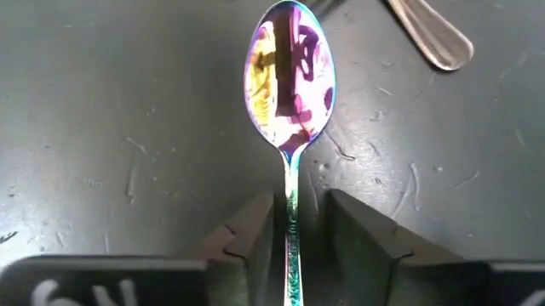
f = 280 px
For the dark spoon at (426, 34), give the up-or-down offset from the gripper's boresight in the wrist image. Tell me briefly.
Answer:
6.1 cm up in the wrist view.
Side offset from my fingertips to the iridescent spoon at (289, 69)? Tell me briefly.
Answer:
Approximately 0.6 cm left.
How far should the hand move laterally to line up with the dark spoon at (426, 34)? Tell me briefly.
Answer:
About 3.9 cm right.
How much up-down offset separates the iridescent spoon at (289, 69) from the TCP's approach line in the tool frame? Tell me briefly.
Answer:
Should be 5.0 cm up.
